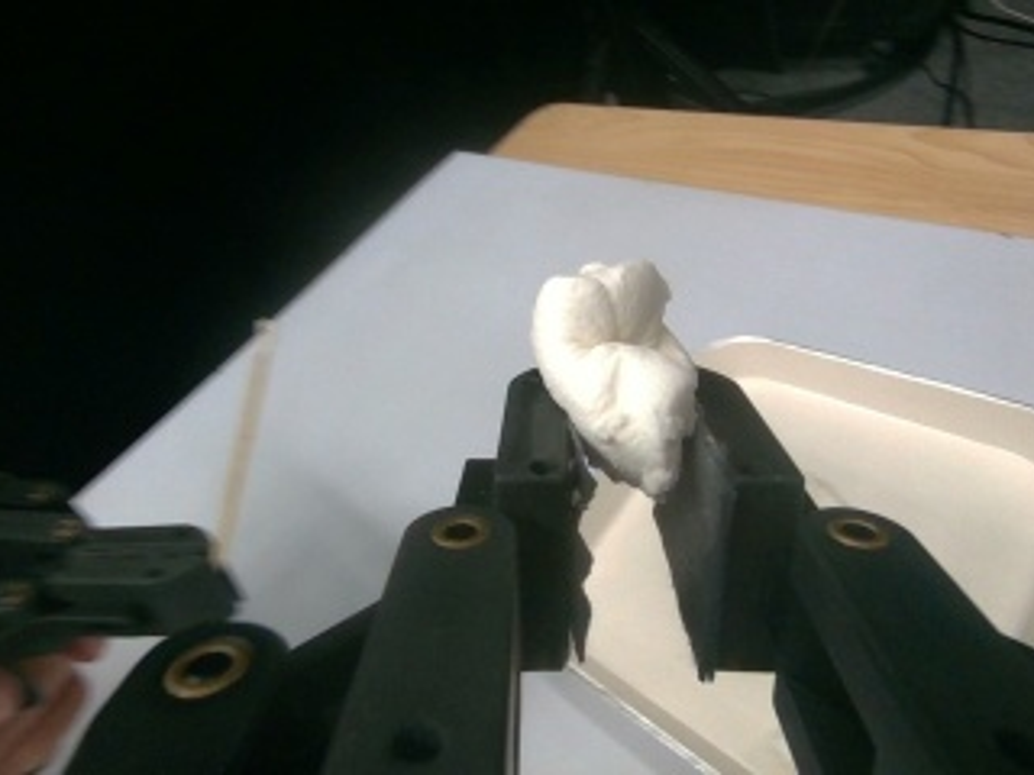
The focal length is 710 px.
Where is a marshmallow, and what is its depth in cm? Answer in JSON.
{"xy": [612, 363], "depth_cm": 9.3}
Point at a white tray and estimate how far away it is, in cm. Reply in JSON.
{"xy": [919, 450], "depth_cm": 24.8}
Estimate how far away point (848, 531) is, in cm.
7.3
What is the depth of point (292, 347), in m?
0.474
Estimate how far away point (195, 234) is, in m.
0.897
